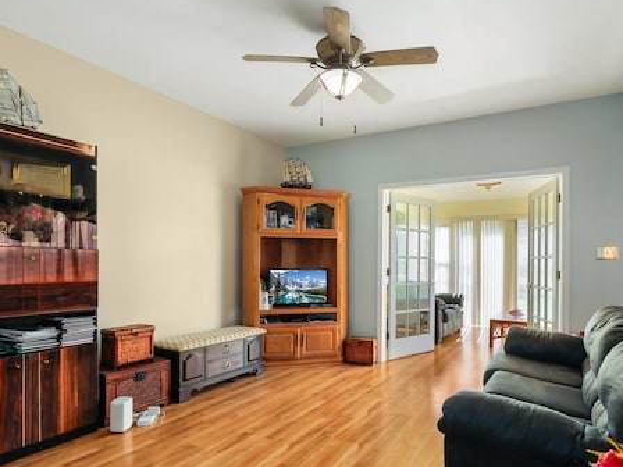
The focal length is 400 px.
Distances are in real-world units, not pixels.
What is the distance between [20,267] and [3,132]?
83 cm

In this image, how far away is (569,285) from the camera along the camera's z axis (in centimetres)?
371

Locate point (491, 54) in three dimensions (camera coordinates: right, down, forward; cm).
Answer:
(138, -136, 306)

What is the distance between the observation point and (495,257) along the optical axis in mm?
7804

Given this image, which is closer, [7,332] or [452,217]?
[7,332]

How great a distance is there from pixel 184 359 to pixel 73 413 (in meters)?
0.91

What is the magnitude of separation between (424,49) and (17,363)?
3.07 metres

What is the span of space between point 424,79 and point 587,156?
5.86 feet

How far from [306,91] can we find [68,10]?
61.4 inches

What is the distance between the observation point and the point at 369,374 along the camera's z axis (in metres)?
4.26

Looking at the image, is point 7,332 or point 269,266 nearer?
point 7,332

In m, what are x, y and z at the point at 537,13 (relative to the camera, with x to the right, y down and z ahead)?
(1.44, -1.39, 2.54)

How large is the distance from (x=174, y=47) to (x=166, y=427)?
281cm

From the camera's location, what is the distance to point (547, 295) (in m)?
4.10

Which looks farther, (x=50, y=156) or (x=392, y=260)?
(x=392, y=260)

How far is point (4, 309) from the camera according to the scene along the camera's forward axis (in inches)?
99.1

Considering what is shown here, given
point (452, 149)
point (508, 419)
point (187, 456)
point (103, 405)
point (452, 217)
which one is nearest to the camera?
point (508, 419)

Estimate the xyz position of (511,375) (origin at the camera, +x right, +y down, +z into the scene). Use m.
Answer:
(1.29, 0.92, 2.45)

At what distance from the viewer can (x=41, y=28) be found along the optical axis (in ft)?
9.54

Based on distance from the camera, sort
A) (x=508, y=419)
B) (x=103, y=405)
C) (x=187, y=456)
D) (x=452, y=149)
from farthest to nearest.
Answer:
(x=452, y=149), (x=103, y=405), (x=187, y=456), (x=508, y=419)

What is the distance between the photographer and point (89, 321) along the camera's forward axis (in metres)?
2.91

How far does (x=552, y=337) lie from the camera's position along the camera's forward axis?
2.89m

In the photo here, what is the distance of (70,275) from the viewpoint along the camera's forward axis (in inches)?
112
